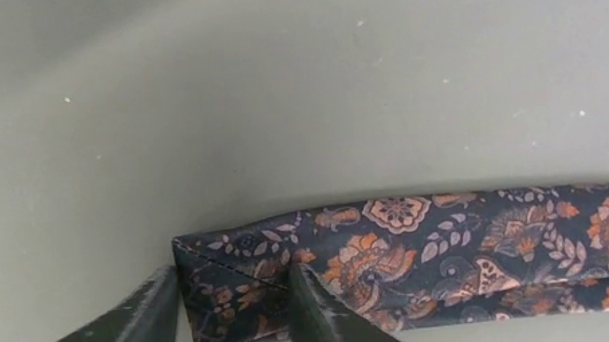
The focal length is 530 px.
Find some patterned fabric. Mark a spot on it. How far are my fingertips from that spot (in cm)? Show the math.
Where the fingertips would meet: pixel (232, 274), depth ≈ 14.9 cm
Patterned fabric: pixel (413, 262), depth ≈ 15.1 cm
Ahead = object depth - fingertip depth = 15.1 - 14.9 = 0.2 cm
Right of the fingertips ≈ 5.2 cm
Down from the fingertips ≈ -0.3 cm
Straight-line distance = √(ahead² + right² + down²) = √(0.2² + 5.2² + (-0.3)²) = 5.2 cm
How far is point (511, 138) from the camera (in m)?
0.171
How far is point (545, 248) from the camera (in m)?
0.160
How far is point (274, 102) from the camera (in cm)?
15.4
